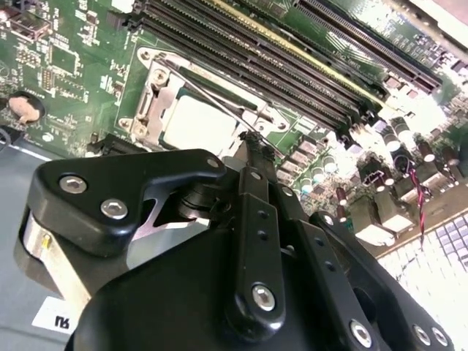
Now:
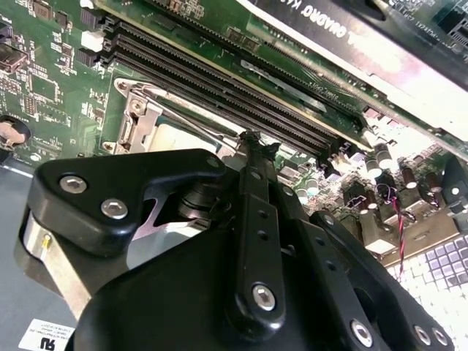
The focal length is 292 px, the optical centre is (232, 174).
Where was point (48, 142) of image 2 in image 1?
[62, 121]
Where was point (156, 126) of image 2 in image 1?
[177, 98]
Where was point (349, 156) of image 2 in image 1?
[370, 125]
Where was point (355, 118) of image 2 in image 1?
[376, 86]
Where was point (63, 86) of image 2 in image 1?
[84, 58]
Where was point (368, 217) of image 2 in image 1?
[384, 195]
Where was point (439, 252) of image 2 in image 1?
[459, 224]
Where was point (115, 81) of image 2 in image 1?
[139, 51]
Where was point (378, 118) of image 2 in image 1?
[398, 89]
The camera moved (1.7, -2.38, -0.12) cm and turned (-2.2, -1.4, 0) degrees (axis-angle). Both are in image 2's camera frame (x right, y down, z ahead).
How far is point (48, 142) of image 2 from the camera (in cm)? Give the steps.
Match in image 1: (62, 121)
Lens distortion: small
Corrected for the turn = (62, 121) rotated by (2.2, 1.4, 0) degrees = (70, 110)
Disparity in y = 110 - 142 = -32 px
Pixels from centre = 110 - 174 = -64 px
Depth = (focal length * move down - pixels from centre * move ahead) / disparity = (292 * (-2.38) - (-64) * (-0.12)) / (-32) = (-694.96 - 7.68) / (-32) = -702.64 / (-32) = 22.0 cm
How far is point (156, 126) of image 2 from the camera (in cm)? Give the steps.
Match in image 1: (177, 98)
Lens distortion: small
Corrected for the turn = (177, 98) rotated by (2.2, 1.4, 0) degrees = (184, 86)
Disparity in y = 86 - 126 = -40 px
Pixels from centre = 86 - 174 = -88 px
Depth = (focal length * move down - pixels from centre * move ahead) / disparity = (292 * (-2.38) - (-88) * (-0.12)) / (-40) = (-694.96 - 10.56) / (-40) = -705.52 / (-40) = 17.6 cm
